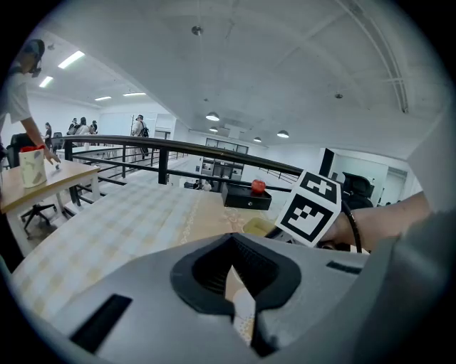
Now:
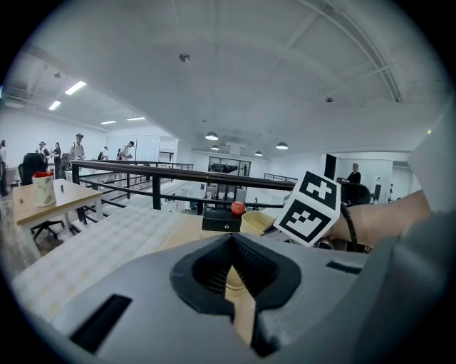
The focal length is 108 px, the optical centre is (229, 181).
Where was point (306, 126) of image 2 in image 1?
[310, 118]
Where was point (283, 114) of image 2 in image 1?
[289, 102]
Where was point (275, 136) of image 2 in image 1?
[277, 124]
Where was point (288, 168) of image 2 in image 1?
[286, 157]
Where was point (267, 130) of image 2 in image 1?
[270, 116]
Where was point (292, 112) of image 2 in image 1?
[298, 102]
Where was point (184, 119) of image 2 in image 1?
[185, 96]
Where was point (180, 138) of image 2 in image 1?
[179, 116]
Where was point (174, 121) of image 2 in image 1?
[174, 98]
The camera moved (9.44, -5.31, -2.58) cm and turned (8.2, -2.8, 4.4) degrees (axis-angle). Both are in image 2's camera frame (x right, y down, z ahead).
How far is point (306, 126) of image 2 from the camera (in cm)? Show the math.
Match in image 1: (310, 118)
Lens distortion: too large to triangulate
Depth ≈ 400.9 cm
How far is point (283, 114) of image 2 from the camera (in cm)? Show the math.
Match in image 1: (289, 102)
Lens distortion: too large to triangulate
Depth ≈ 380.4 cm
